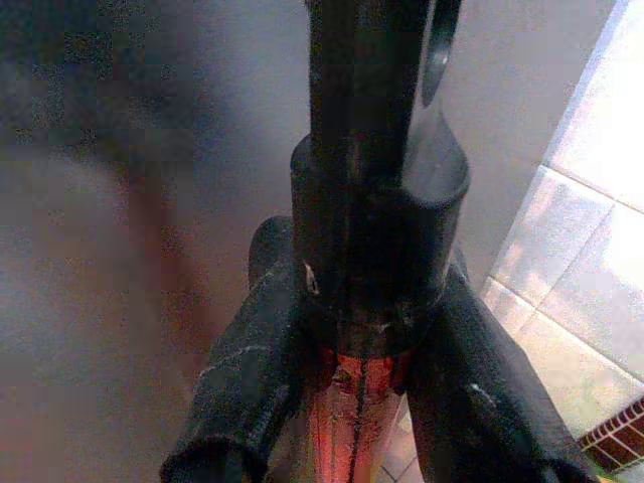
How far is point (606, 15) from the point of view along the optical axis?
38.2 centimetres

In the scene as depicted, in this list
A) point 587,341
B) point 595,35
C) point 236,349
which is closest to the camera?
point 236,349

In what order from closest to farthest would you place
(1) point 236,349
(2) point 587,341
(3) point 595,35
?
1. (1) point 236,349
2. (3) point 595,35
3. (2) point 587,341

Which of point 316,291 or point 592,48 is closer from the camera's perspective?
point 316,291

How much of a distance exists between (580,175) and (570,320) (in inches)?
9.18

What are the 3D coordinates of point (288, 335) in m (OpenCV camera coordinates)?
(-0.005, 0.014, 0.064)

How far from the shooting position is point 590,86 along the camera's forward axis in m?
0.42

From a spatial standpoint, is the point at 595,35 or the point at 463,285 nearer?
the point at 463,285

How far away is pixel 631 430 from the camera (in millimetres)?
597

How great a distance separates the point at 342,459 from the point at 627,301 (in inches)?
22.39

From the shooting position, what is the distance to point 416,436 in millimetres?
73

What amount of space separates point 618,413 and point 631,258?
0.28 meters

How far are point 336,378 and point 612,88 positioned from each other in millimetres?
485

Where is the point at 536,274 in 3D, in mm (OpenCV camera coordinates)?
(320, 45, 596)

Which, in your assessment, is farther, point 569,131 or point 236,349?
point 569,131

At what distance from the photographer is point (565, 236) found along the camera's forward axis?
0.53 metres

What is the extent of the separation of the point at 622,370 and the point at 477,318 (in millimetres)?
663

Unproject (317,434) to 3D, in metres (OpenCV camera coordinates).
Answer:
(-0.001, 0.043, 0.091)

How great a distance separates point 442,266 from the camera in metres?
0.06

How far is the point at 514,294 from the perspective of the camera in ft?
2.12

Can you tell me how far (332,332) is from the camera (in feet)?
0.21

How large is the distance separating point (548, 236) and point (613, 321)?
0.461 feet

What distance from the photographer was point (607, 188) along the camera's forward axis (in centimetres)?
46.1
